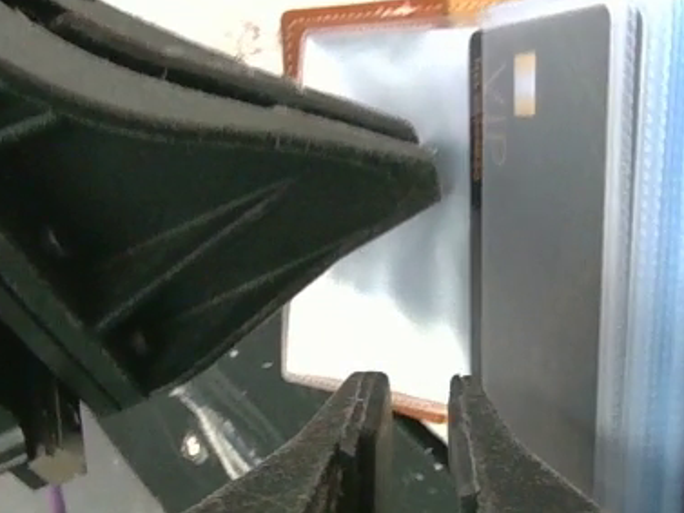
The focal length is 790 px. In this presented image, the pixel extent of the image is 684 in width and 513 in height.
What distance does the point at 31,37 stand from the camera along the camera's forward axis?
0.412 feet

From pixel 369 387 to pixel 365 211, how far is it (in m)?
0.044

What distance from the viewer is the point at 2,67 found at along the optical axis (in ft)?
0.375

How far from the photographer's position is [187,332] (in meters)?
0.165

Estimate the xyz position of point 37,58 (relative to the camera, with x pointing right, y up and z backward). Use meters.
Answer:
(-0.044, 0.029, -0.122)

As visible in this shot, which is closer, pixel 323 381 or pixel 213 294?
pixel 213 294

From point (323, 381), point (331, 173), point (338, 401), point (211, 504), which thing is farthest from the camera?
point (323, 381)

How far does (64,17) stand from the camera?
143 millimetres

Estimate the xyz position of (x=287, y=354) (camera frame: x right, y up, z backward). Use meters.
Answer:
(-0.014, -0.027, -0.220)

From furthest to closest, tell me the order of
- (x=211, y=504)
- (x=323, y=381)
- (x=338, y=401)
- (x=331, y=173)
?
(x=323, y=381) → (x=331, y=173) → (x=338, y=401) → (x=211, y=504)

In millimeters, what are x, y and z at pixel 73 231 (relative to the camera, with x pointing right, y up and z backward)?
(-46, 4, -143)

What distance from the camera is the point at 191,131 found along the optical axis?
13.9cm

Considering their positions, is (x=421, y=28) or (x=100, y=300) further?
(x=421, y=28)

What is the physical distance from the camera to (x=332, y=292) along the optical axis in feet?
0.672

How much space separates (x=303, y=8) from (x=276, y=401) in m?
0.123

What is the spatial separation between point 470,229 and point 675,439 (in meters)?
0.065

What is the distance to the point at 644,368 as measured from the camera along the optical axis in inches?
4.62

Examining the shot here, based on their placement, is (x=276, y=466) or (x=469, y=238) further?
(x=469, y=238)

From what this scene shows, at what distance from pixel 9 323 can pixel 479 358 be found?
0.091 m

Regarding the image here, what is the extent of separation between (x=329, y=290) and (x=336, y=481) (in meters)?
0.111

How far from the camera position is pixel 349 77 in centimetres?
19.6

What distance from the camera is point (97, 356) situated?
0.483ft

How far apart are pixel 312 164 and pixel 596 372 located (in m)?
0.067
